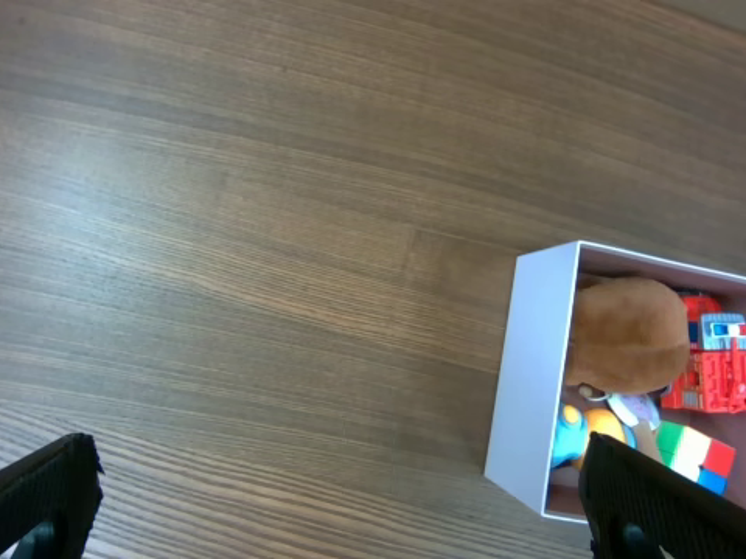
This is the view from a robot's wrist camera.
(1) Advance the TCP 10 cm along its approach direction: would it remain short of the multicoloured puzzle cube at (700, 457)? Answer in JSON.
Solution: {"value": true}
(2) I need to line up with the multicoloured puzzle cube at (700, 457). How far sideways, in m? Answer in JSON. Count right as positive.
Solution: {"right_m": 0.279}
